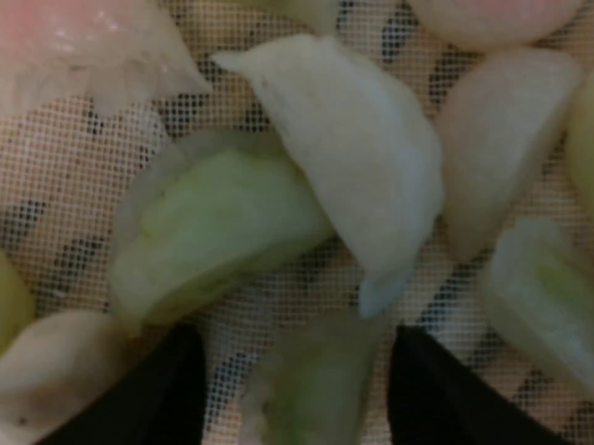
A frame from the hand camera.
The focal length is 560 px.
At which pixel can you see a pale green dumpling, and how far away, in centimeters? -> column 316, row 383, 10.3 cm
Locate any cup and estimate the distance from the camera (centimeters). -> I can't find the cup in this picture.
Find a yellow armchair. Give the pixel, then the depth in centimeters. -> I can't answer that: there isn't a yellow armchair in the photo.
